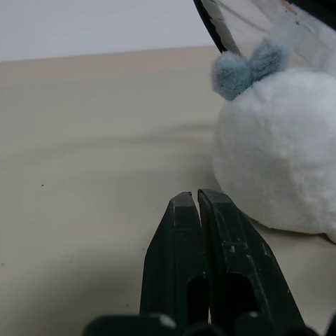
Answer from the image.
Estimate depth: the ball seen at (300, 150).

approx. 11.2 cm

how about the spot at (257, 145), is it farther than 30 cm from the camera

no

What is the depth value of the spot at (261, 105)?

approx. 11.7 cm

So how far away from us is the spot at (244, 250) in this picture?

approx. 6.8 cm

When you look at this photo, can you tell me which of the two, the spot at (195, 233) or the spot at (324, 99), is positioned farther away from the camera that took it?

the spot at (324, 99)

